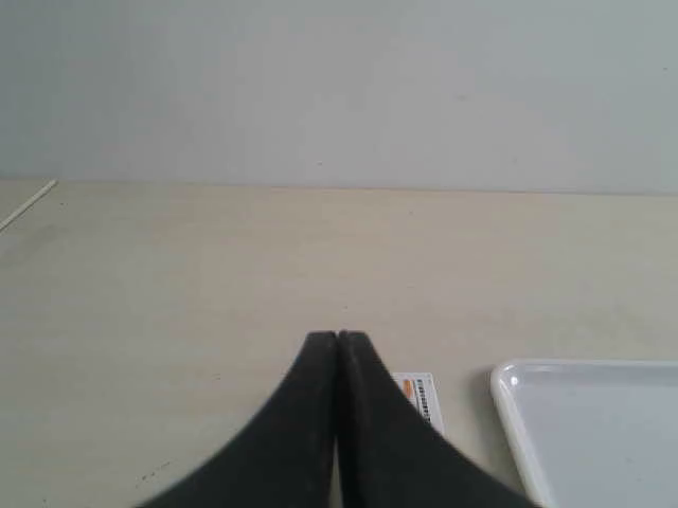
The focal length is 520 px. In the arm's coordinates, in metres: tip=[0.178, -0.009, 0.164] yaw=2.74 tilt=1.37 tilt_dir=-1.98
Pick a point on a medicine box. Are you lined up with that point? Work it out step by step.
Medicine box: pixel (423, 396)
Where the gripper would land if it went straight down: below the image
Gap right in the image ≈ 0.065 m
Gap up in the image ≈ 0.173 m
Image right, in the arm's axes = (cos(yaw), sin(yaw)) = (cos(2.74), sin(2.74)) = (-0.920, 0.391)
Image up, in the arm's axes = (-sin(yaw), cos(yaw)) = (-0.391, -0.920)
Move = gap right × image right + gap up × image up = 0.065 × (-0.920, 0.391) + 0.173 × (-0.391, -0.920) = (-0.127, -0.134) m
New position = tip + move = (0.178, -0.009) + (-0.127, -0.134) = (0.051, -0.143) m
Distance to move = √((-0.127)² + (-0.134)²) = 0.185 m
Lined up (within 0.02 m)? 0.185 ≥ 0.02, so no
